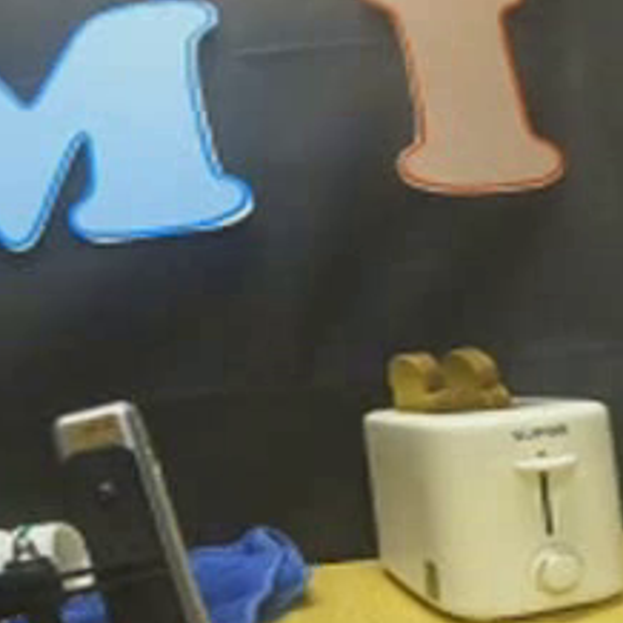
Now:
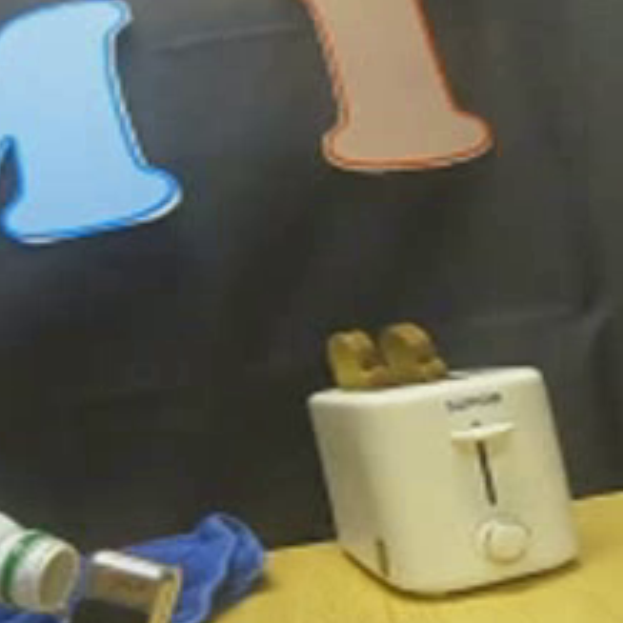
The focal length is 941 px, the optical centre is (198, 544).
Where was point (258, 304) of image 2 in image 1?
[319, 316]
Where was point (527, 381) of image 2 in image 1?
[591, 414]
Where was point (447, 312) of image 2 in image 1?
[507, 337]
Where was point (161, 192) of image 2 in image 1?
[233, 200]
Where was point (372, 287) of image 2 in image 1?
[434, 306]
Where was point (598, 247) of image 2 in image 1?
out of view
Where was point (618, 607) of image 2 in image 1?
out of view
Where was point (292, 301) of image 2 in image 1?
[353, 315]
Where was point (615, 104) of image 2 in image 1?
out of view
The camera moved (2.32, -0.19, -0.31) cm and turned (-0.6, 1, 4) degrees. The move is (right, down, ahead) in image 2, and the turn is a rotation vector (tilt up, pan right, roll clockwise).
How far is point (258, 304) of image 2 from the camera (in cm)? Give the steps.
In image 1: (319, 316)
Lens distortion: too large to triangulate
Estimated depth ≈ 73.9 cm
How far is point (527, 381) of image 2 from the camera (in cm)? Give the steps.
In image 1: (591, 414)
Lens distortion: too large to triangulate
Estimated depth ≈ 51.3 cm
